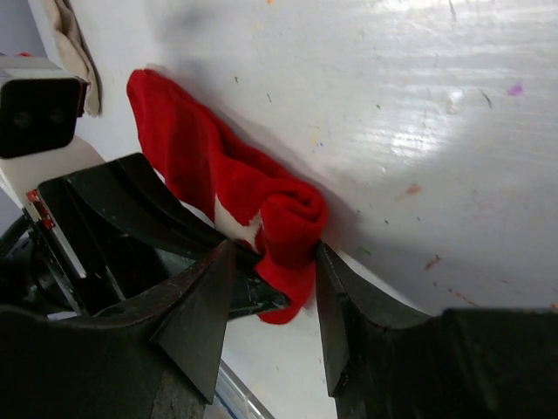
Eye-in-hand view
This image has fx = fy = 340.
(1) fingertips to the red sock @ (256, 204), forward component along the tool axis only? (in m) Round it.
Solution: 0.02m
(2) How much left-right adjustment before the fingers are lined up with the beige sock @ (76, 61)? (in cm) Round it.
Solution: 21cm left
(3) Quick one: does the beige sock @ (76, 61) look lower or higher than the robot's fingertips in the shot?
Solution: higher
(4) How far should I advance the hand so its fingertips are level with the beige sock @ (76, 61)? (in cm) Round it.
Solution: 25cm
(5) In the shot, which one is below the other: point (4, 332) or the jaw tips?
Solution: point (4, 332)
